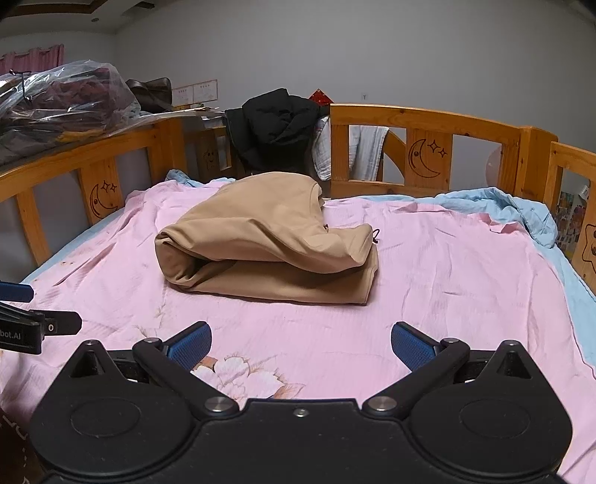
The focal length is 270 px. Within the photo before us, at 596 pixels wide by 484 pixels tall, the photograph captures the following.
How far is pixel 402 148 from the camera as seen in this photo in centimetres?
98.9

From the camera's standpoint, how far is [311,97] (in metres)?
2.05

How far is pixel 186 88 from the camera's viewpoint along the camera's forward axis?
2277 mm

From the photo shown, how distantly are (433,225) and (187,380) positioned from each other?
0.55m

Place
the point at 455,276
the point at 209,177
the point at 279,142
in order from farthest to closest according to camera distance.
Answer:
the point at 209,177, the point at 279,142, the point at 455,276

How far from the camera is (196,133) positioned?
0.91 meters

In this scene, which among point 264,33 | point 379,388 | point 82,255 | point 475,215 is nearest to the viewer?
point 379,388

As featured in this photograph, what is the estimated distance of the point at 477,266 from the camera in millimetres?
384

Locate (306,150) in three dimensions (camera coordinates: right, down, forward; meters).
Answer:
(0.019, -0.399, 1.014)

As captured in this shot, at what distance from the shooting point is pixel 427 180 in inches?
24.96

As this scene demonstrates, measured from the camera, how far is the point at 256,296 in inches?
13.17

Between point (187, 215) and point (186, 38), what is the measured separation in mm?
2832

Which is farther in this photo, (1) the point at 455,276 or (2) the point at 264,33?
(2) the point at 264,33

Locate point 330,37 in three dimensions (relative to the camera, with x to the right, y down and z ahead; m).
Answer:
(0.239, -1.775, 1.753)

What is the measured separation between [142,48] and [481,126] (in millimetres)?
3445

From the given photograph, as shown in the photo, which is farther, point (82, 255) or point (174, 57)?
point (174, 57)

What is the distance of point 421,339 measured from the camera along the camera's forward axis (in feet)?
0.35

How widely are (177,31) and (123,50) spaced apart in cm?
91.2

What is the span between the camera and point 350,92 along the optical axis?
1950 mm

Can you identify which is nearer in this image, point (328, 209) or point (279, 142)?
point (328, 209)

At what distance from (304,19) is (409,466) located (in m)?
2.62

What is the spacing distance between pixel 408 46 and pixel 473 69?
0.55 metres

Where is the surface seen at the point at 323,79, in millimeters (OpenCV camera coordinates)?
(182, -1439, 1957)
